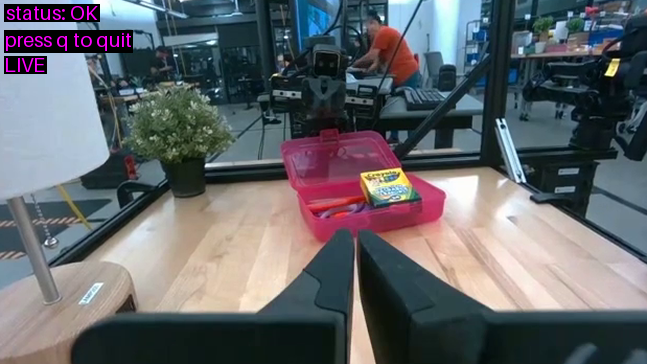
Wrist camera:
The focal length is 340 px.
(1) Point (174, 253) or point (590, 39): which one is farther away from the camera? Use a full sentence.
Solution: Ranking point (174, 253) and point (590, 39) by depth, the farther comes out as point (590, 39).
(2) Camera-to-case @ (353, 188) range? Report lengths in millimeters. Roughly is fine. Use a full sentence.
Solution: The camera sees the case @ (353, 188) at a depth of 610 mm.
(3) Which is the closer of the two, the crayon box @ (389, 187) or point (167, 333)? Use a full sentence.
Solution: Measured from the camera, the closer of the crayon box @ (389, 187) and point (167, 333) is point (167, 333).
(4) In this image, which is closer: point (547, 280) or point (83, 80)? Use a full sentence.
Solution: Out of point (547, 280) and point (83, 80), closest to the camera is point (83, 80).
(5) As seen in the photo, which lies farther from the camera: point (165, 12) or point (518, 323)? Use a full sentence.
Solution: Between point (165, 12) and point (518, 323), the more distant from the lens is point (165, 12).
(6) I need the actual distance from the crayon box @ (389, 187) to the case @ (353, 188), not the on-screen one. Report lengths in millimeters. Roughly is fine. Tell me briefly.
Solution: Straight-line distance, the crayon box @ (389, 187) to the case @ (353, 188): 93 mm.
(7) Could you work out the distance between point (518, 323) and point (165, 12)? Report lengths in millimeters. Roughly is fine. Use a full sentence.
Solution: As the crow flies, point (518, 323) to point (165, 12) is 5345 mm.
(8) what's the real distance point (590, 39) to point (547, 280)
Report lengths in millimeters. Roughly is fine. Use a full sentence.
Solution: The straight-line distance between point (590, 39) and point (547, 280) is 4735 mm.
